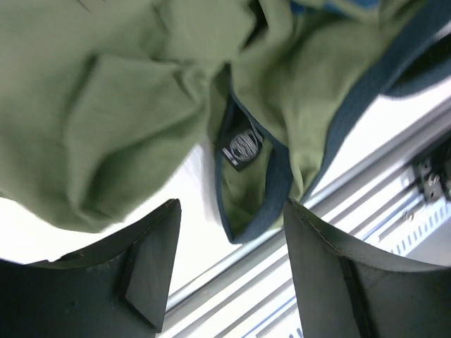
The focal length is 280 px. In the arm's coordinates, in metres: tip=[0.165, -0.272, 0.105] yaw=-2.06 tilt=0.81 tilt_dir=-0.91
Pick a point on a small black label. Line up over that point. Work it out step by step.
Small black label: at (242, 147)
Where the gripper would land: (189, 177)
Error right in the picture ~ 0.039 m
Error up in the picture ~ 0.025 m
Picture right, in the arm's axes = (cos(yaw), sin(yaw)) = (cos(-2.06), sin(-2.06)) = (-0.470, -0.883)
Picture up, in the arm's axes = (-sin(yaw), cos(yaw)) = (0.883, -0.470)
Move = error right * picture right + error up * picture up = 0.039 * (-0.470, -0.883) + 0.025 * (0.883, -0.470) = (0.004, -0.046) m
Goal = tip + move = (0.165, -0.272) + (0.004, -0.046) = (0.169, -0.318) m
Distance to move = sqrt(0.004**2 + (-0.046)**2) = 0.046 m
Lined up before moving (within 0.02 m)? 0.046 >= 0.02, so no
